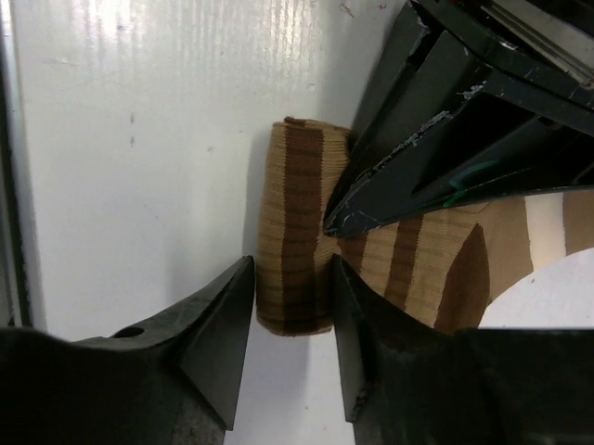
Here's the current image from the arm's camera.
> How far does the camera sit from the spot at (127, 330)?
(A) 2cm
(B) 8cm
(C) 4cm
B
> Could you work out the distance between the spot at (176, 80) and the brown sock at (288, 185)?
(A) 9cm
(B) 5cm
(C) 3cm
B
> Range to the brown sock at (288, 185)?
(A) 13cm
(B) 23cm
A
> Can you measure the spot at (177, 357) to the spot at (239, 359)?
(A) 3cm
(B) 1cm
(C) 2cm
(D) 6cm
D
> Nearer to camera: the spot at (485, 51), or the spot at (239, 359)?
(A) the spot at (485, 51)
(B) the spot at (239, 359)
A
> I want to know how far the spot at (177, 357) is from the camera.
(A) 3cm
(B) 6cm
B
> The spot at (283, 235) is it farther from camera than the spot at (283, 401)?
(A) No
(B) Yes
A
